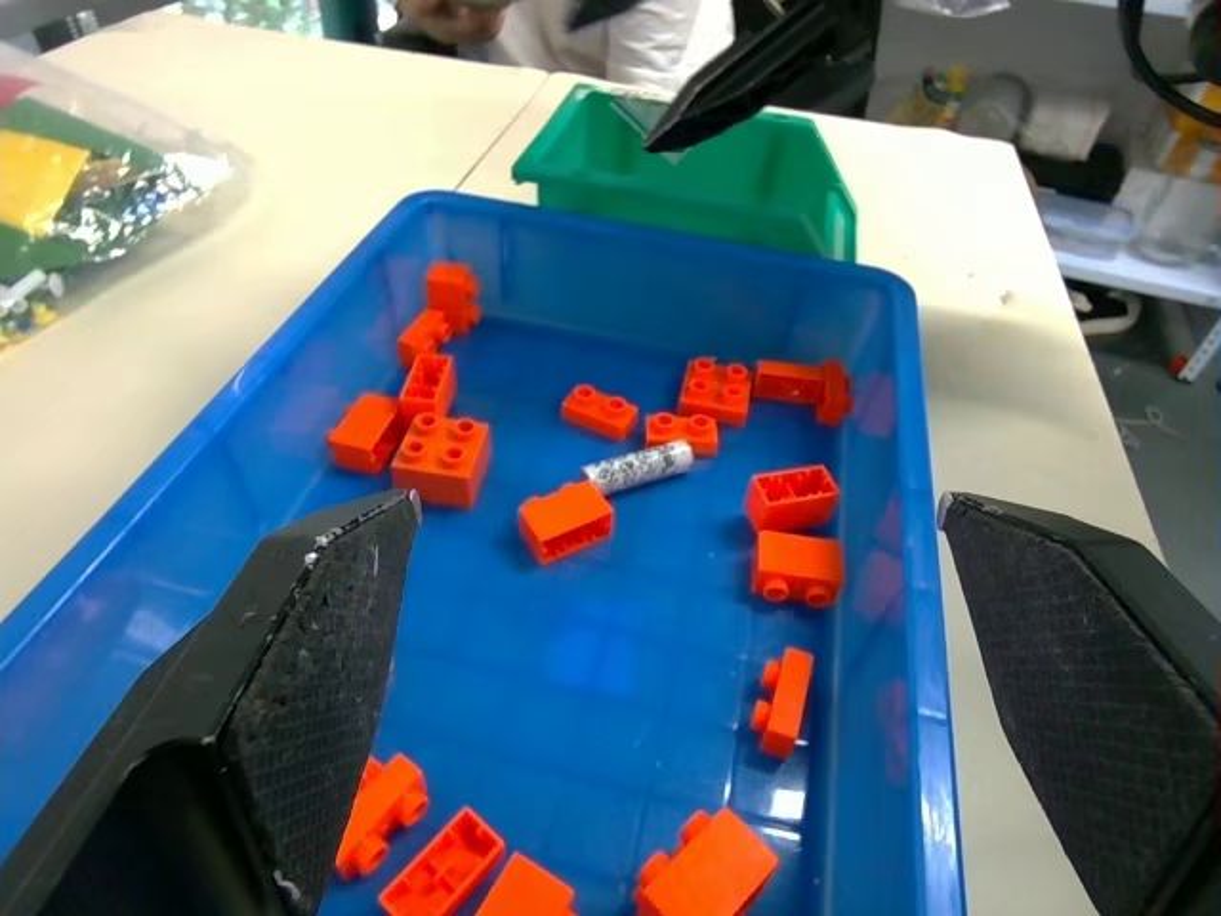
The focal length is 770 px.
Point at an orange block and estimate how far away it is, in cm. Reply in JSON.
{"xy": [443, 457], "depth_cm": 28.4}
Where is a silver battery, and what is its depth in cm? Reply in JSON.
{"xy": [645, 466], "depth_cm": 30.0}
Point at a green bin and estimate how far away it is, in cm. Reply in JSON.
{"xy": [756, 186], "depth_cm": 45.1}
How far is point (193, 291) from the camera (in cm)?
41.4
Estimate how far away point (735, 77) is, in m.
0.314
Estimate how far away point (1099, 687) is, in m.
0.069
